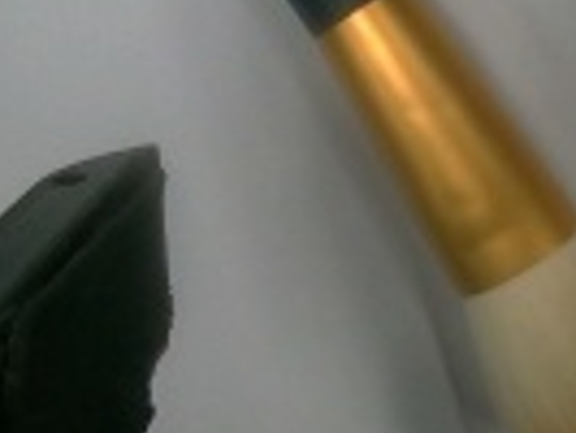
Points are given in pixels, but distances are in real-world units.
So how far is the spot at (x=339, y=210) from the spot at (x=106, y=132)? A rough figure will do.
4 cm or so.
Can you tell how far the spot at (x=469, y=58) is from the camera? A rough figure will do.
15 cm or so.
What's the as-the-crow-flies distance from the spot at (x=344, y=106) to the spot at (x=469, y=58)? A rough figure will do.
Looks like 2 cm.
Compute the norm of the vector from the spot at (x=560, y=422) to the spot at (x=491, y=101). A rough figure will do.
It comes to 5 cm.
Estimate the camera's range to the spot at (x=560, y=422). A rough figure will do.
Roughly 14 cm from the viewpoint.
Quick one: depth of the spot at (x=344, y=106)? A rough figure will do.
Estimated at 15 cm.
How far is the spot at (x=106, y=132) from where the picture was taken? A rough figure will do.
Estimated at 16 cm.
